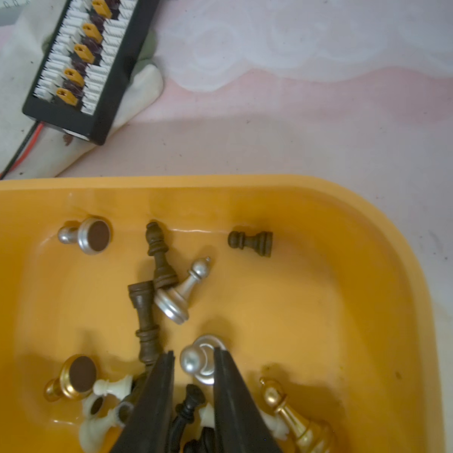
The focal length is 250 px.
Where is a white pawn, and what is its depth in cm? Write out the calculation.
Position in the image: (104, 387)
Endpoints: (93, 392), (131, 386)
Size in pixels = √((131 - 93)² + (392 - 386)²) = 38 px
Real size ≈ 2.5 cm
Distance = focal length · real size / size in pixels = 250 · 2.5 / 38 = 16.4 cm
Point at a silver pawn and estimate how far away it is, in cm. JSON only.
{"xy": [172, 299], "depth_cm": 15.2}
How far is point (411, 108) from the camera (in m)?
0.160
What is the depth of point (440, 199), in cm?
15.0
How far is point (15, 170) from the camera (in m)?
0.213
